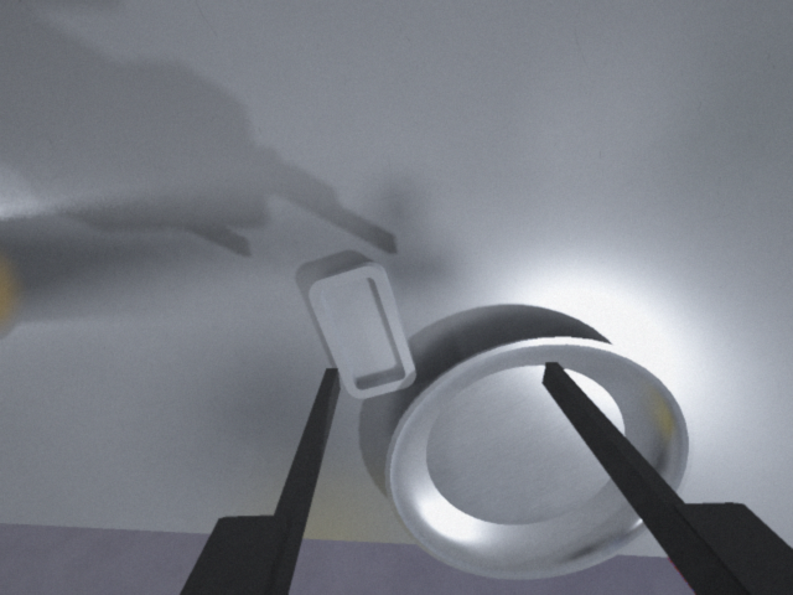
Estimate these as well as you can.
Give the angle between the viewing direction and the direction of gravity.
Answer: About 17°
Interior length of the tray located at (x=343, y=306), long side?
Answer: About 7.0 cm
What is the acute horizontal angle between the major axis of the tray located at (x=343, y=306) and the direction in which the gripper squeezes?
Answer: About 74°
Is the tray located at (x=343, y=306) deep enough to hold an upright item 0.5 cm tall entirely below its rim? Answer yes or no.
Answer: Yes
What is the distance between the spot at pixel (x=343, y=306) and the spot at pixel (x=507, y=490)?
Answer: About 19.0 cm
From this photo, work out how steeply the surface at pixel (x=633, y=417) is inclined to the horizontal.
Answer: About 22°
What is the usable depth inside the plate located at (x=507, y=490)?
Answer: About 2.0 cm
